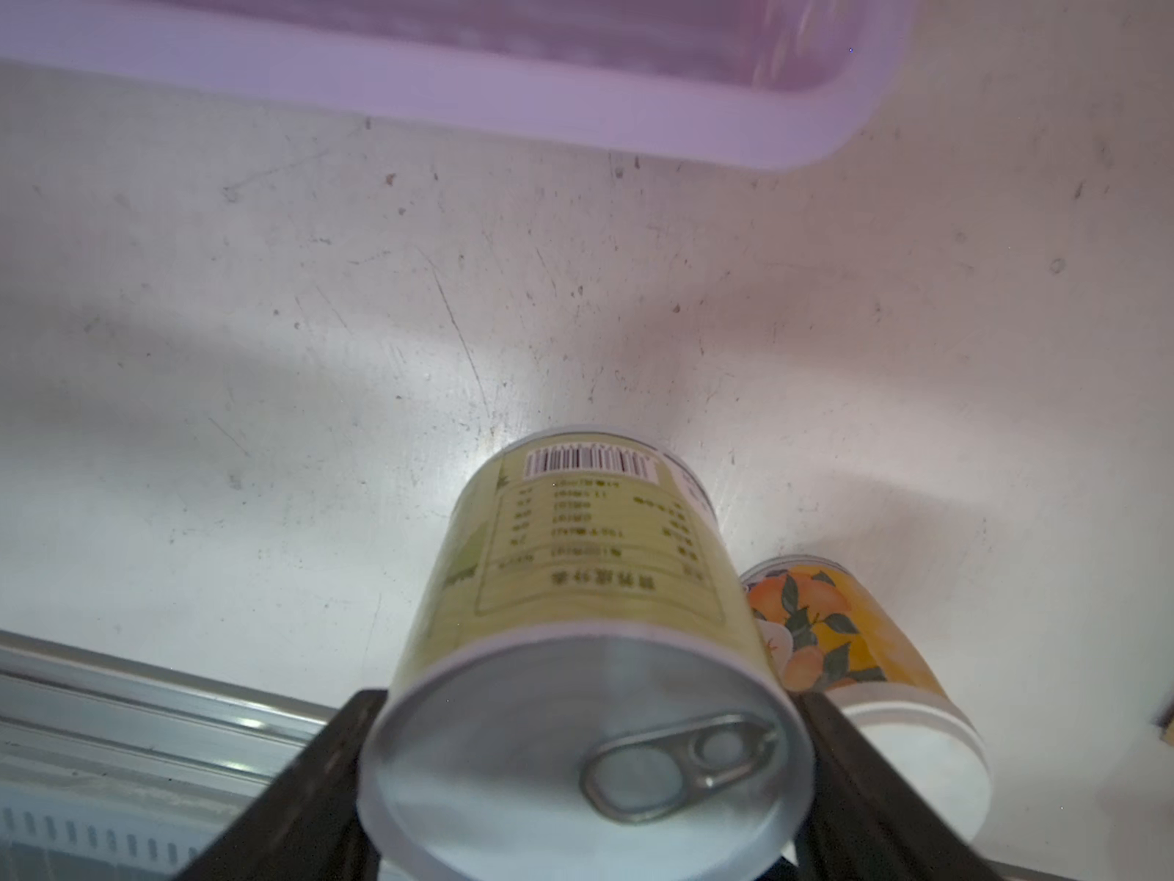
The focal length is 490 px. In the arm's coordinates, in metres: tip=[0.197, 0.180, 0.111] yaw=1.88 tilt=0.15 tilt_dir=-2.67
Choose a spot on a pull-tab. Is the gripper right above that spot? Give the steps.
Pull-tab: at (649, 775)
Spot straight below the gripper: (604, 721)
Gap right in the image ≈ 0.006 m
Gap up in the image ≈ 0.014 m (measured parallel to the ground, though from here the point appears below the landing spot)
Image right, in the arm's axes = (cos(yaw), sin(yaw)) = (cos(1.88), sin(1.88)) = (-0.304, 0.953)
Image up, in the arm's axes = (-sin(yaw), cos(yaw)) = (-0.953, -0.304)
Move = gap right * image right + gap up * image up = 0.006 * (-0.304, 0.953) + 0.014 * (-0.953, -0.304) = (-0.015, 0.001) m
Goal = tip + move = (0.197, 0.180) + (-0.015, 0.001) = (0.182, 0.181) m
Distance to move = sqrt((-0.015)^2 + 0.001^2) = 0.015 m
Lined up (within 0.02 m)? 0.015 < 0.02, so yes
